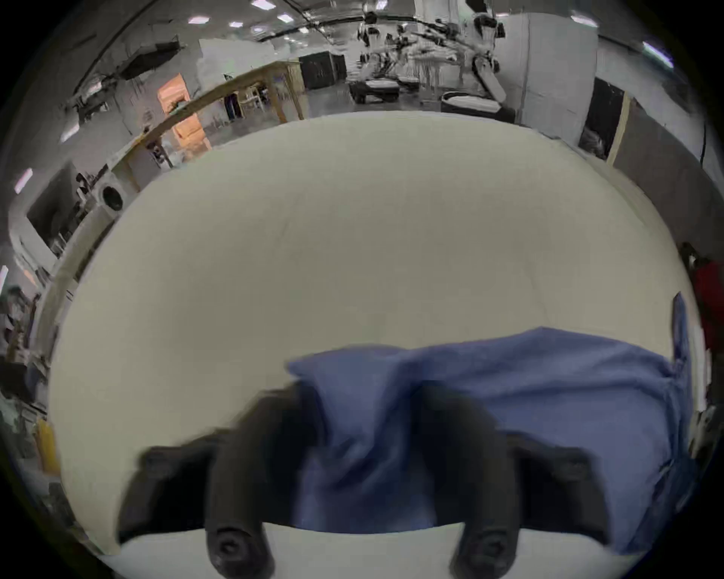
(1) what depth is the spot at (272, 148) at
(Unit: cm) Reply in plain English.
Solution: From where the picture was taken, the spot at (272, 148) is about 32.8 cm away.
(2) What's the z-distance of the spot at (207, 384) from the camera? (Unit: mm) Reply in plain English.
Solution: From where the picture was taken, the spot at (207, 384) is about 118 mm away.
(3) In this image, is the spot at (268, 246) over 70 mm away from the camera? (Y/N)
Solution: Y
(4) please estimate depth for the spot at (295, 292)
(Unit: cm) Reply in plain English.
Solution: The range from the camera to the spot at (295, 292) is 15.2 cm.
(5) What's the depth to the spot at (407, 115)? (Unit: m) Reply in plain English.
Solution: The depth of the spot at (407, 115) is 0.383 m.
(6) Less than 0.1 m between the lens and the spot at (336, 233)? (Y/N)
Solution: N
